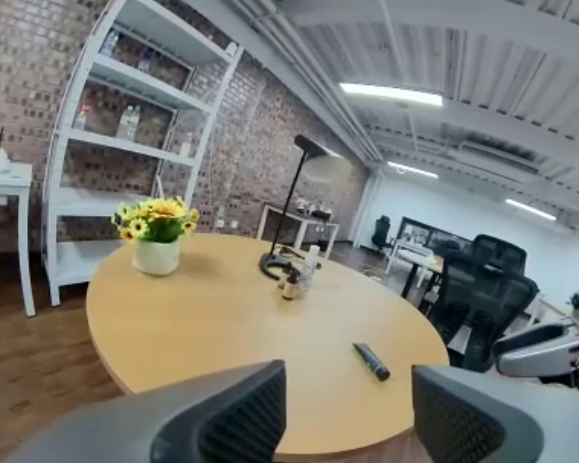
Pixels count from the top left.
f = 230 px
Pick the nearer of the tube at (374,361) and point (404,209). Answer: The tube at (374,361) is in front.
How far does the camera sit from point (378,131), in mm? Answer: The camera is 4467 mm from point (378,131).
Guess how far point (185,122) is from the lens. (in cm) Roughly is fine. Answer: 222 cm.
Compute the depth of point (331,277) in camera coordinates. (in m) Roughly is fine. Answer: Roughly 0.90 m.
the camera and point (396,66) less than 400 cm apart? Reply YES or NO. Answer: YES
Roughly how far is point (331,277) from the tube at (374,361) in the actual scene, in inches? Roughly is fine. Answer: It's about 20 in.
